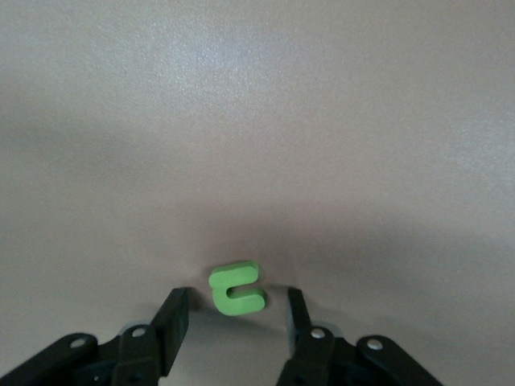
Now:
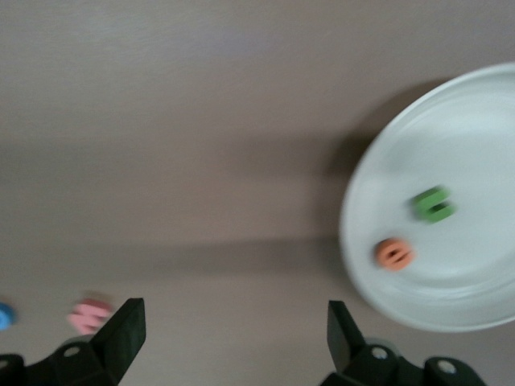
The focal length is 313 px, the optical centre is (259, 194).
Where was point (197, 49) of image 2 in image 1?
[461, 154]
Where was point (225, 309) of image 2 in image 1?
out of view
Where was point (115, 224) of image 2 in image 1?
[229, 343]
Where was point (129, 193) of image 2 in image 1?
[272, 307]
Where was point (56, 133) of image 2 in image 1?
[211, 192]
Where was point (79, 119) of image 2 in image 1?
[253, 185]
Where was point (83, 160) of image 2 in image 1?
[230, 241]
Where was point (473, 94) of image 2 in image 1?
out of view
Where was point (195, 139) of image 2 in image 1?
[404, 267]
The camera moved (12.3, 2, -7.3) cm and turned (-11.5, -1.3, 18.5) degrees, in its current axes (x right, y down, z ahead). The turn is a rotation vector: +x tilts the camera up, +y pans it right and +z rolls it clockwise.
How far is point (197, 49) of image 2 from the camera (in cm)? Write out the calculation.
Same point in image 1: (461, 154)
Lens distortion: small
With the camera's turn undone = (461, 154) rotated by (11.5, 1.3, -18.5) degrees = (450, 17)
Parallax in x = 450 - 197 = 253 px
Pixels from centre = 450 - 259 = 191 px
Depth = (focal length * move right - pixels from centre * move ahead) / parallax = (313 * 12.3 - 191 * (-7.3)) / 253 = (3849.9 - (-1394.3)) / 253 = 5244.2 / 253 = 20.7 cm
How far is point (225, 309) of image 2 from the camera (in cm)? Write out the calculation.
Same point in image 1: out of view, so can't triangulate
Depth ≈ 27.3 cm
